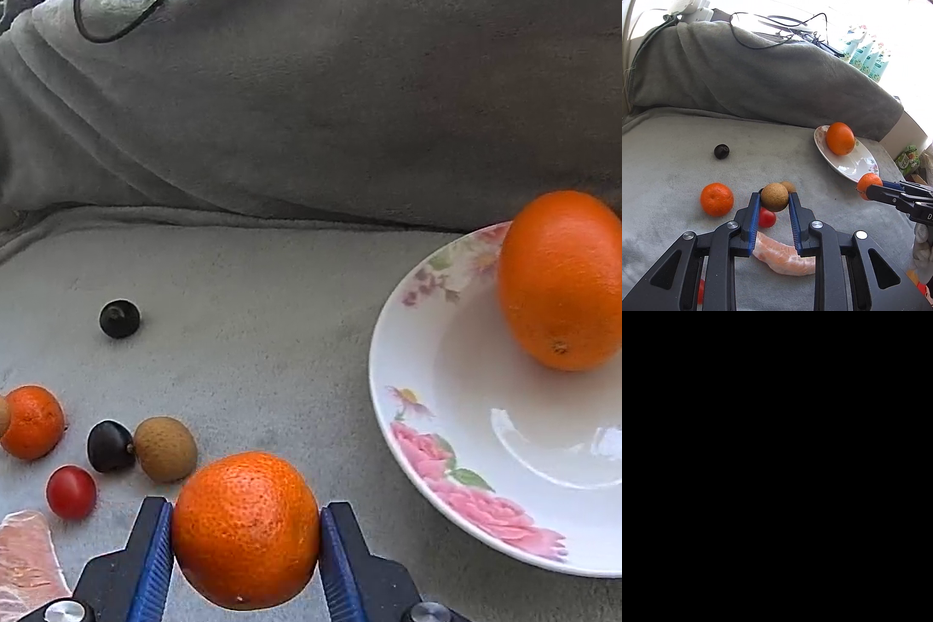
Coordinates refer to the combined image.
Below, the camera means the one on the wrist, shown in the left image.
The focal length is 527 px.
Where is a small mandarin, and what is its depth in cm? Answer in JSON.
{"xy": [244, 530], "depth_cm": 10.6}
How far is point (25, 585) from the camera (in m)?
0.198
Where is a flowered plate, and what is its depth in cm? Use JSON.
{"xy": [441, 475], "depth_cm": 16.4}
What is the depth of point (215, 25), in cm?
22.9
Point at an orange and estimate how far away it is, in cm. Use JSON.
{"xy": [569, 278], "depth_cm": 16.2}
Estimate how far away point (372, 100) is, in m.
0.234
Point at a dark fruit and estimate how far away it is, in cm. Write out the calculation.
Location: (109, 446)
Opposite edges: (106, 420), (112, 472)
Size in pixels = √((112 - 106)² + (472 - 420)²) = 52 px
Physical size ≈ 2.5 cm
Distance from the camera = focal length · physical size / size in pixels = 527 · 2.5 / 52 = 25.3 cm
